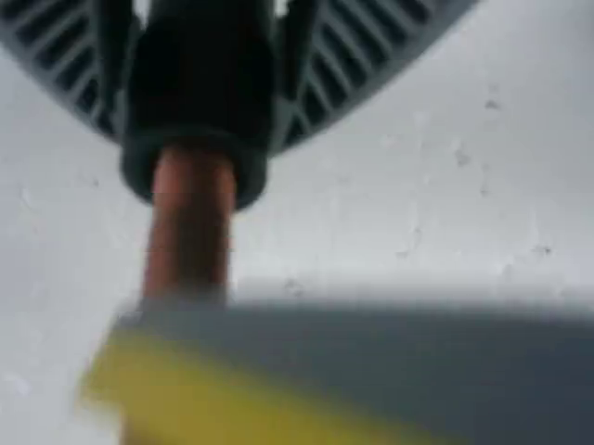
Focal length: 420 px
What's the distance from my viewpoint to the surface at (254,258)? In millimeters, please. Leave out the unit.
266
